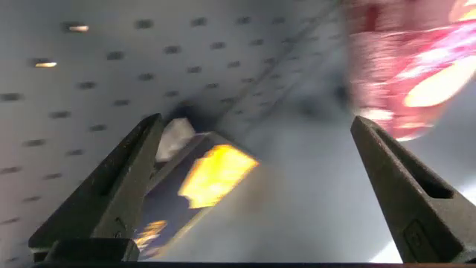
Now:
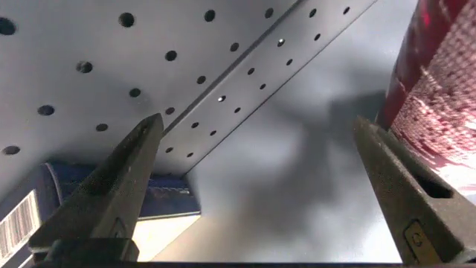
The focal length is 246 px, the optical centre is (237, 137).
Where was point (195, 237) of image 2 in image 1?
[252, 178]
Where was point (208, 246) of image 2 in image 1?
[262, 183]
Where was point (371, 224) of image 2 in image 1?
hidden
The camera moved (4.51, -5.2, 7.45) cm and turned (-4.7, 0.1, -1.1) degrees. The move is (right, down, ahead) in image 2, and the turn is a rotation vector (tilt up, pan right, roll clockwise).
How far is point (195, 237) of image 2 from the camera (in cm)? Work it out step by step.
Same point in image 1: (252, 178)
Lens distortion: small
With the camera's turn undone = (252, 178) rotated by (4.7, -0.1, 1.1) degrees = (251, 158)
Shift in y = 158 - 237 = -79 px
Pixels from centre = 158 - 137 = 21 px
Depth = (focal length × move down - pixels from centre × move ahead) / shift = (246 × (-5.2) - 21 × 7.45) / (-79) = (-1279.2 - 156.45) / (-79) = -1435.65 / (-79) = 18.2 cm
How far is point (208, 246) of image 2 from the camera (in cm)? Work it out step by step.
Same point in image 1: (262, 183)
Lens distortion: small
With the camera's turn undone = (262, 183) rotated by (4.7, -0.1, 1.1) degrees = (261, 163)
Shift in y = 163 - 246 = -83 px
Pixels from centre = 163 - 137 = 26 px
Depth = (focal length × move down - pixels from centre × move ahead) / shift = (246 × (-5.2) - 26 × 7.45) / (-83) = (-1279.2 - 193.7) / (-83) = -1472.9 / (-83) = 17.7 cm
